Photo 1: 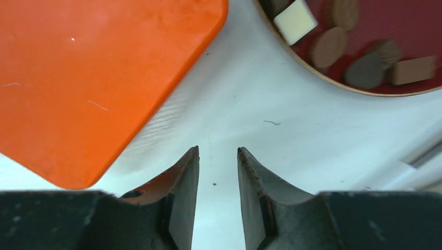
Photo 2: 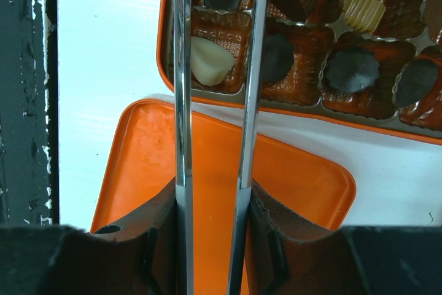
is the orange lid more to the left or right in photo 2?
Right
